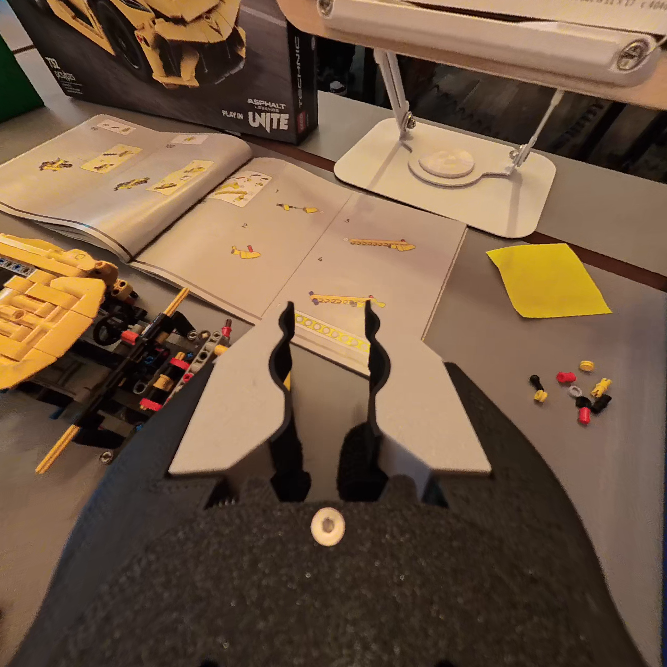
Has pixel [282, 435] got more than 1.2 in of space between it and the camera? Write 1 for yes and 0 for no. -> 1
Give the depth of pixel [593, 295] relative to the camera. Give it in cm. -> 23.5
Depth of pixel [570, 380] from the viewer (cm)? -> 19.5
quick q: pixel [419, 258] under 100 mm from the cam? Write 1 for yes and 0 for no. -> 0
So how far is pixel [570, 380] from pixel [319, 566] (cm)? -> 22.5
